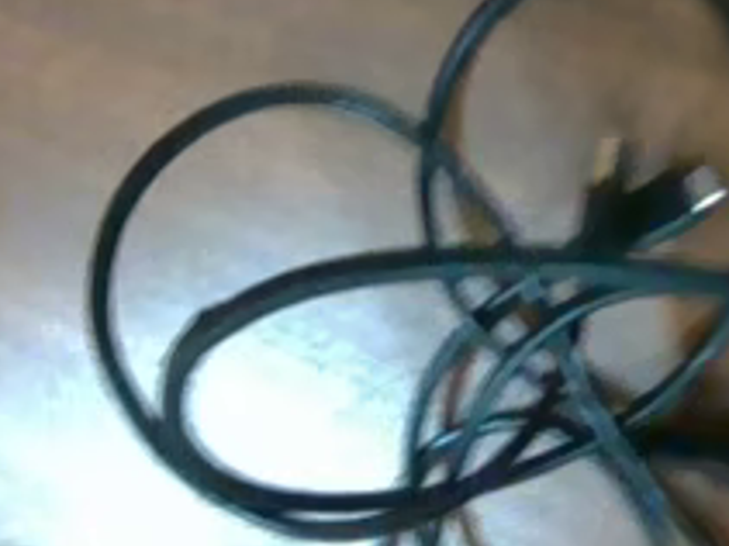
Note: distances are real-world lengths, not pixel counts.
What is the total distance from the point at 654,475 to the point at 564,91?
0.373ft

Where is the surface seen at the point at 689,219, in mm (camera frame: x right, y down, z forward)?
(89, -15, 297)

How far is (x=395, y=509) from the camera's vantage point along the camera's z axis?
1.190ft

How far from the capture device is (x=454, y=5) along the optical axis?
0.35m

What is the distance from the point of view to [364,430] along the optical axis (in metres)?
0.39

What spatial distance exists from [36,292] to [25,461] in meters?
0.08

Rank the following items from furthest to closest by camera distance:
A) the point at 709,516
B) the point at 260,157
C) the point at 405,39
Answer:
the point at 260,157
the point at 405,39
the point at 709,516

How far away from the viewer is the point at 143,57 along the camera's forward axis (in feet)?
1.48

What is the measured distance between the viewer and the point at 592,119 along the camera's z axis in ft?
1.04

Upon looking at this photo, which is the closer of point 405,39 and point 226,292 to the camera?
point 405,39

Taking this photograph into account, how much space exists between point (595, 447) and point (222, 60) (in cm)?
20.1

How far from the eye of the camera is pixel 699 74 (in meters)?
0.29

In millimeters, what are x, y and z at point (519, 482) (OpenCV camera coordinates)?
(48, 63, 335)

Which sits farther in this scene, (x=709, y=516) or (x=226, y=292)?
(x=226, y=292)

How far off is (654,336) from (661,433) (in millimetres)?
28

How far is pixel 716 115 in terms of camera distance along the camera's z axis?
29.1 centimetres

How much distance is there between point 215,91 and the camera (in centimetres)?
42.4

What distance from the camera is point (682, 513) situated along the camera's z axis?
305 mm

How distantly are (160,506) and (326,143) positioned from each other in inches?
6.74

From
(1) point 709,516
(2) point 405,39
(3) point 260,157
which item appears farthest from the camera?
(3) point 260,157

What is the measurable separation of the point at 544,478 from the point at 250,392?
0.13 meters

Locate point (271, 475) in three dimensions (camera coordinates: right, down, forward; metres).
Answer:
(-0.033, 0.074, 0.419)
